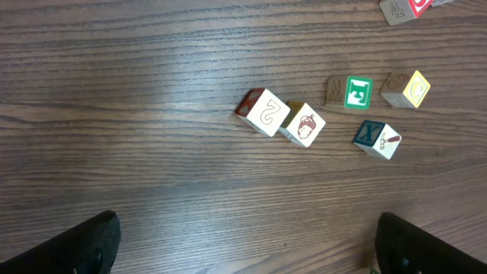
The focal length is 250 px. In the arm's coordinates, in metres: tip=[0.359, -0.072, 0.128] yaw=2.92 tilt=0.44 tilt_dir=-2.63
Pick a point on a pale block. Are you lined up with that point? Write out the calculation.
Pale block: pixel (303, 124)
Where the gripper would land: (192, 151)
Offset right in the image ≈ 0.094 m
Offset up in the image ≈ 0.024 m
Image right, in the arm's axes = (cos(yaw), sin(yaw)) = (cos(2.92), sin(2.92)) = (-0.976, 0.220)
Image up, in the arm's axes = (-sin(yaw), cos(yaw)) = (-0.220, -0.976)
Move = offset right · image right + offset up · image up = 0.094 · (-0.976, 0.220) + 0.024 · (-0.220, -0.976) = (-0.097, -0.003) m
Target = tip + move = (0.359, -0.072) + (-0.097, -0.003) = (0.262, -0.075) m
Length of the move = √((-0.097)² + (-0.003)²) = 0.097 m
Lined up (within 0.02 m)? 0.097 ≥ 0.02, so no
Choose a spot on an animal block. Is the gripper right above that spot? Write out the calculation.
Animal block: pixel (262, 110)
Where the gripper would land: (192, 151)
Offset right in the image ≈ 0.054 m
Offset up in the image ≈ 0.037 m
Image right, in the arm's axes = (cos(yaw), sin(yaw)) = (cos(2.92), sin(2.92)) = (-0.976, 0.220)
Image up, in the arm's axes = (-sin(yaw), cos(yaw)) = (-0.220, -0.976)
Move = offset right · image right + offset up · image up = 0.054 · (-0.976, 0.220) + 0.037 · (-0.220, -0.976) = (-0.061, -0.024) m
Target = tip + move = (0.359, -0.072) + (-0.061, -0.024) = (0.298, -0.096) m
Length of the move = √((-0.061)² + (-0.024)²) = 0.066 m
Lined up (within 0.02 m)? 0.066 ≥ 0.02, so no
